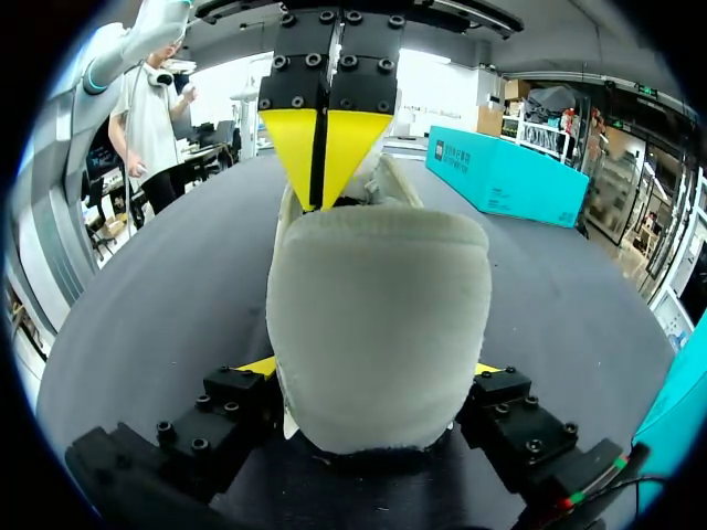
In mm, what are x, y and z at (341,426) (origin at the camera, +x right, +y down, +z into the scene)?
(-9, 49, 61)

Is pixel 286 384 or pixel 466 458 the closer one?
pixel 286 384

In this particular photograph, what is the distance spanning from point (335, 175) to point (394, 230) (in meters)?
0.034

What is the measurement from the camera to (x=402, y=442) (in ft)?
0.203

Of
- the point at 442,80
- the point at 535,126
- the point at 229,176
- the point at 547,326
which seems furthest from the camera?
the point at 442,80

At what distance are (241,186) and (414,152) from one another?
90.5 centimetres

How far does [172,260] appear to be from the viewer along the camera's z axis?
0.702 ft

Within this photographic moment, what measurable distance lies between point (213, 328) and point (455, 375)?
0.564 ft

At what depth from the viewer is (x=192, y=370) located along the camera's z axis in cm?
11.7

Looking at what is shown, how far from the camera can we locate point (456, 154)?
17.42 inches

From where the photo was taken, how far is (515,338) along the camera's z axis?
0.158m

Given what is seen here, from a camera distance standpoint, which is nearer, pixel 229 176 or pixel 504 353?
pixel 504 353

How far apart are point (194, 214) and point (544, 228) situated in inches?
26.12

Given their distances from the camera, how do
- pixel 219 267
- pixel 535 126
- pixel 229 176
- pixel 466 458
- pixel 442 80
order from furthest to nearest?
pixel 442 80
pixel 535 126
pixel 229 176
pixel 219 267
pixel 466 458

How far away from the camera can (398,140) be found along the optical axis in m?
1.367

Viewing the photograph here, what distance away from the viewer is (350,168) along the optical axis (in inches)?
2.72

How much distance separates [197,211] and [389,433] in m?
0.451

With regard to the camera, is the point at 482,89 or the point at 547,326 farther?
the point at 482,89

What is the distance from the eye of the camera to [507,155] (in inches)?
11.96

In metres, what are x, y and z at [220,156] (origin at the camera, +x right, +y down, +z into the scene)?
(-1.440, -1.123, 1.709)

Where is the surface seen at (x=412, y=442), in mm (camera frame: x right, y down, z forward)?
(15, 58, 63)

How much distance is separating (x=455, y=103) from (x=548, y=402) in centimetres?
467.1

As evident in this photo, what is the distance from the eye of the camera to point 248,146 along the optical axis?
1.680 meters
